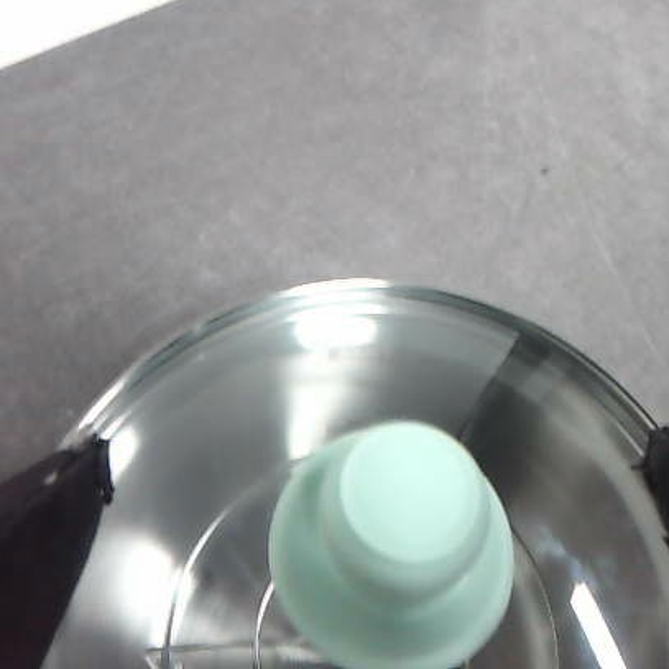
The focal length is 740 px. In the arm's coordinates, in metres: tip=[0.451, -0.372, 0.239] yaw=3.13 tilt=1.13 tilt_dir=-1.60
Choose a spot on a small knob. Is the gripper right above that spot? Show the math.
Small knob: at (392, 548)
Spot straight below the gripper: (383, 491)
Error right in the image ~ 0.001 m
Error up in the image ~ -0.009 m
Image right, in the arm's axes = (cos(yaw), sin(yaw)) = (cos(3.13), sin(3.13)) = (-1.000, 0.012)
Image up, in the arm's axes = (-sin(yaw), cos(yaw)) = (-0.012, -1.000)
Move = error right * image right + error up * image up = 0.001 * (-1.000, 0.012) + (-0.009) * (-0.012, -1.000) = (-0.001, 0.009) m
New position = tip + move = (0.451, -0.372) + (-0.001, 0.009) = (0.450, -0.363) m
Distance to move = sqrt((-0.001)**2 + 0.009**2) = 0.009 m
Lined up (within 0.02 m)? 0.009 < 0.02, so yes
